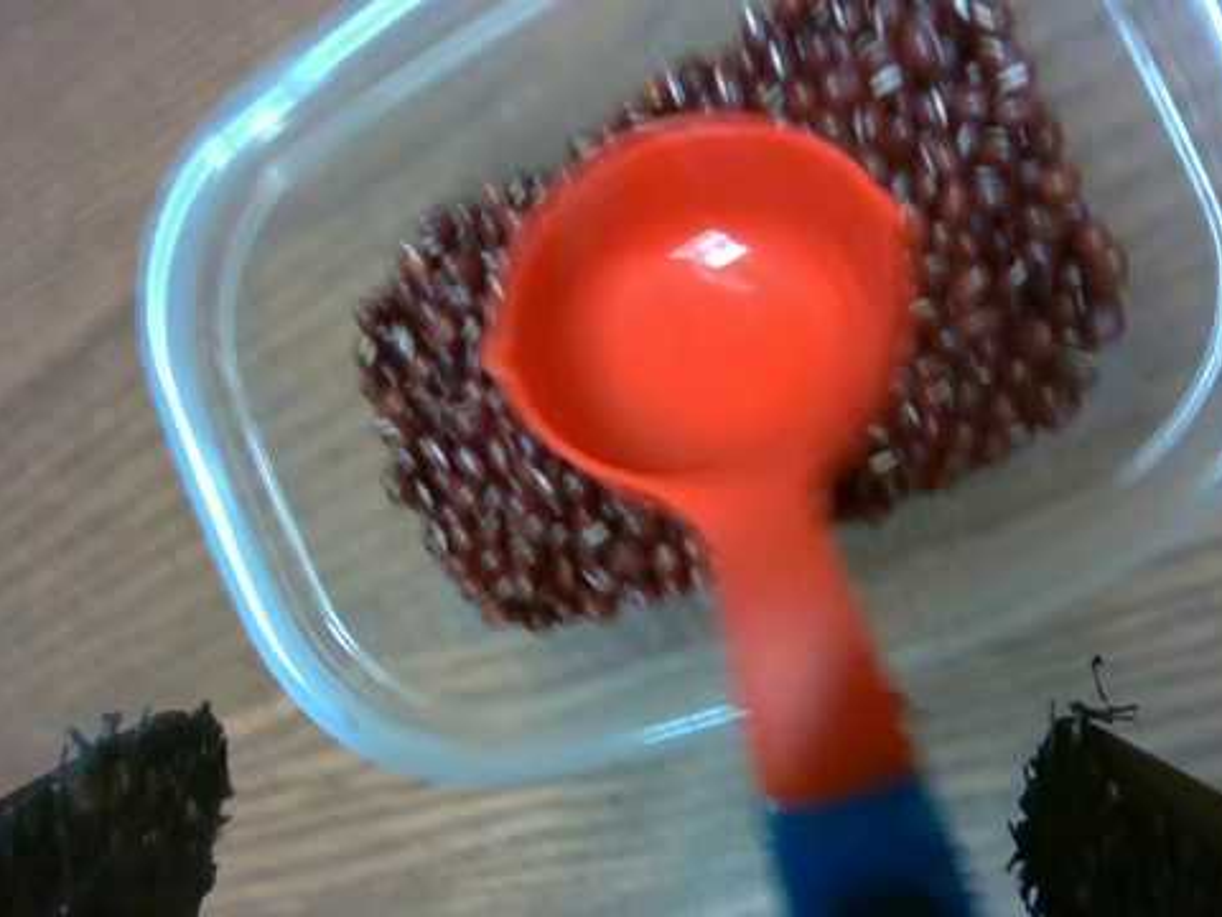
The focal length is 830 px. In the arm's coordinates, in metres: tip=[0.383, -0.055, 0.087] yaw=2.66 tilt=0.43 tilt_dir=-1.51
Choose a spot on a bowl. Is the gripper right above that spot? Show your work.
Bowl: pixel (431, 98)
Spot straight below the gripper: (736, 586)
Gap right in the image ≈ -0.075 m
Gap up in the image ≈ 0.113 m
Image right, in the arm's axes = (cos(yaw), sin(yaw)) = (cos(2.66), sin(2.66)) = (-0.886, 0.463)
Image up, in the arm's axes = (-sin(yaw), cos(yaw)) = (-0.463, -0.886)
Move = gap right × image right + gap up × image up = -0.075 × (-0.886, 0.463) + 0.113 × (-0.463, -0.886) = (0.014, -0.135) m
Goal = tip + move = (0.383, -0.055) + (0.014, -0.135) = (0.397, -0.190) m
Length of the move = √(0.014² + (-0.135)²) = 0.136 m
Lined up (within 0.02 m)? 0.136 ≥ 0.02, so no
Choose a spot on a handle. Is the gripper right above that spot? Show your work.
Handle: pixel (833, 750)
Spot straight below the gripper: (736, 586)
Gap right in the image ≈ 0.022 m
Gap up in the image ≈ -0.002 m
Image right, in the arm's axes = (cos(yaw), sin(yaw)) = (cos(2.66), sin(2.66)) = (-0.886, 0.463)
Image up, in the arm's axes = (-sin(yaw), cos(yaw)) = (-0.463, -0.886)
Move = gap right × image right + gap up × image up = 0.022 × (-0.886, 0.463) + (-0.002) × (-0.463, -0.886) = (-0.019, 0.012) m
Goal = tip + move = (0.383, -0.055) + (-0.019, 0.012) = (0.364, -0.043) m
Length of the move = √((-0.019)² + 0.012²) = 0.022 m
Lined up (within 0.02 m)? 0.022 ≥ 0.02, so no
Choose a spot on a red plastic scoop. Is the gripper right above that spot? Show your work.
Red plastic scoop: pixel (698, 345)
Spot straight below the gripper: (736, 586)
Gap right in the image ≈ -0.003 m
Gap up in the image ≈ 0.051 m
Image right, in the arm's axes = (cos(yaw), sin(yaw)) = (cos(2.66), sin(2.66)) = (-0.886, 0.463)
Image up, in the arm's axes = (-sin(yaw), cos(yaw)) = (-0.463, -0.886)
Move = gap right × image right + gap up × image up = -0.003 × (-0.886, 0.463) + 0.051 × (-0.463, -0.886) = (-0.021, -0.047) m
Goal = tip + move = (0.383, -0.055) + (-0.021, -0.047) = (0.362, -0.102) m
Length of the move = √((-0.021)² + (-0.047)²) = 0.051 m
Lined up (within 0.02 m)? 0.051 ≥ 0.02, so no
